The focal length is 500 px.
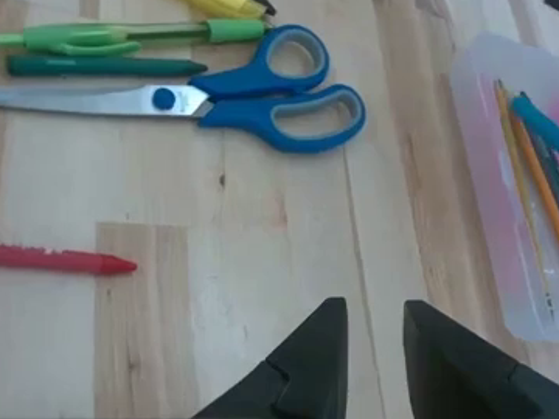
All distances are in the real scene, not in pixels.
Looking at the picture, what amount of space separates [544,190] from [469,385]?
34.1 centimetres

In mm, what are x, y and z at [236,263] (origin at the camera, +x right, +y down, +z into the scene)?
(-19, 25, 236)

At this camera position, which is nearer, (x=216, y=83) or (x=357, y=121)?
(x=216, y=83)

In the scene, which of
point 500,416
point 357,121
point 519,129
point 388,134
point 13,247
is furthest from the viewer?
point 519,129

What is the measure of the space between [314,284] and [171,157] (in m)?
0.091

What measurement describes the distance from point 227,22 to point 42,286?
0.525ft

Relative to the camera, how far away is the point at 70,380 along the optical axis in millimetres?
188

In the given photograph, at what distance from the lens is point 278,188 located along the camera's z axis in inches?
10.30

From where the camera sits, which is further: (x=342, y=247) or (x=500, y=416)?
(x=342, y=247)

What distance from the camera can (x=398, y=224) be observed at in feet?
0.958

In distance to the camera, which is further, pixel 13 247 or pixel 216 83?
pixel 216 83

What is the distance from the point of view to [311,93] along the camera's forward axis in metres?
0.284

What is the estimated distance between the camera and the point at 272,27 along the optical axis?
0.292 metres

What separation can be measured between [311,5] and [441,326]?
0.922 ft

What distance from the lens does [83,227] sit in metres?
0.210

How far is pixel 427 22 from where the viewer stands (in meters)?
0.381

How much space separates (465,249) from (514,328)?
0.057 metres

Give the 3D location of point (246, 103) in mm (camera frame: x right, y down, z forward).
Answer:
(-16, -54, 261)

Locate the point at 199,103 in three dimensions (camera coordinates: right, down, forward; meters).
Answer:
(-0.038, -0.051, 0.251)

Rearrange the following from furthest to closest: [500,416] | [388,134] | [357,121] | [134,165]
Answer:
[388,134]
[357,121]
[134,165]
[500,416]

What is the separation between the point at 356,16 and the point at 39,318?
26.7cm

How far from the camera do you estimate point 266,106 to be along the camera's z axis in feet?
0.867

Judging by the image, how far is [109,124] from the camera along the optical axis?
0.760 ft
